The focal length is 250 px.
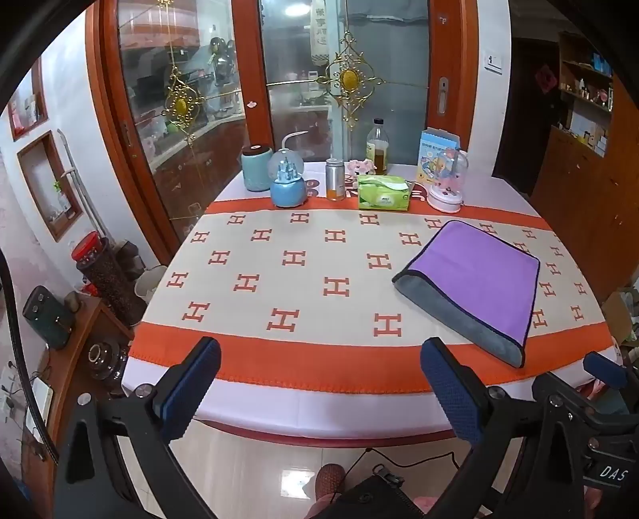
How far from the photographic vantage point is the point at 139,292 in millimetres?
1273

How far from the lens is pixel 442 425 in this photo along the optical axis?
0.266 meters

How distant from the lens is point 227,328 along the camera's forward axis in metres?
0.400

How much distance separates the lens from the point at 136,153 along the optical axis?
0.885 m

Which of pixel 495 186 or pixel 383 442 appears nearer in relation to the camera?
pixel 383 442

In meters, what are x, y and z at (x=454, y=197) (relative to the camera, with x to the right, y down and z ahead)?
(0.386, -0.206, 0.596)

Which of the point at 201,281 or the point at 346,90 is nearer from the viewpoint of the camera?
the point at 201,281

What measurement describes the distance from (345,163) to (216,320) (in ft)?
2.085

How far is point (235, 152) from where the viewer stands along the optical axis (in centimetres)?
95.6

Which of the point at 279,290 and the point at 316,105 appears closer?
the point at 279,290

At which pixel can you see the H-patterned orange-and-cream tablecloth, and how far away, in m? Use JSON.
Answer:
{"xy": [279, 279], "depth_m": 0.475}

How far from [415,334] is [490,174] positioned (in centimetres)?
94.1

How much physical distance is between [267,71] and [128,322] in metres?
1.586

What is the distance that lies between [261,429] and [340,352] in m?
0.170

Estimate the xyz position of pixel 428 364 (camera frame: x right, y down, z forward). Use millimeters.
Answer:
(53, 45, 103)

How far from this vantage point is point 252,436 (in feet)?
1.131

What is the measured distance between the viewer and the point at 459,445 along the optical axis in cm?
77.0

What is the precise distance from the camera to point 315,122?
0.832 meters
